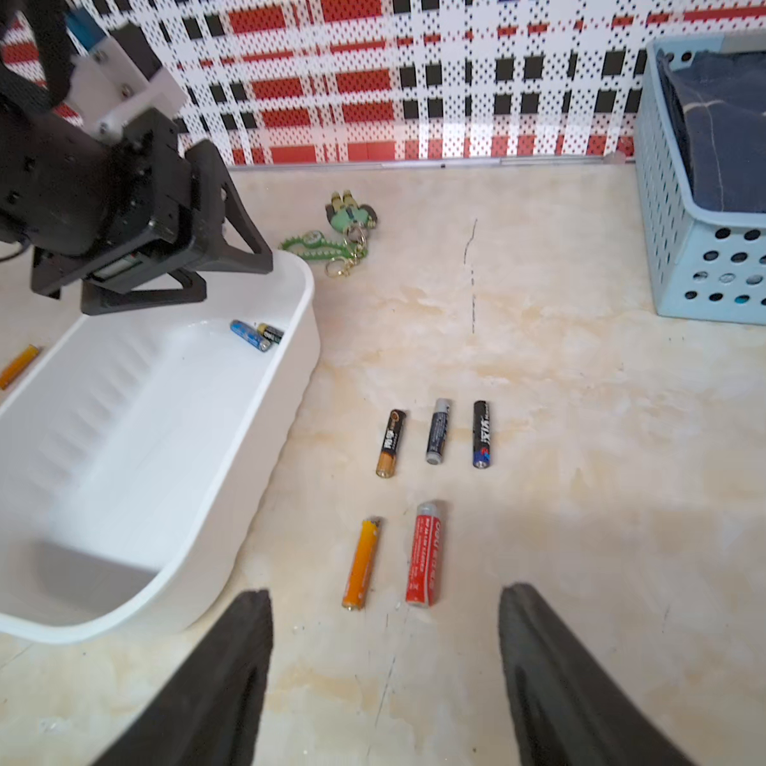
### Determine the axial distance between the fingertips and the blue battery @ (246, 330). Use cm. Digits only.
26.7

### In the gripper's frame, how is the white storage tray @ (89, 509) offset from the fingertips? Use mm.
194 to the left, 111 down, 152 forward

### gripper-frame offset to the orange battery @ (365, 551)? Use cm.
1.0 to the left, 9.7 down, 10.9 forward

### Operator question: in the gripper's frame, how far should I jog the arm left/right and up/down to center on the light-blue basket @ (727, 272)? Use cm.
21.7 to the right, 2.2 up

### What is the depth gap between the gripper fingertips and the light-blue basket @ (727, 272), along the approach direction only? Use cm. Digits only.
20.9

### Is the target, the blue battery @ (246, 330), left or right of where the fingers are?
left

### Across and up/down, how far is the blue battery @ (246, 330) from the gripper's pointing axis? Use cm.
11.3 to the left, 3.7 down

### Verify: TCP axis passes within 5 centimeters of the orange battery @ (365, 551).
no

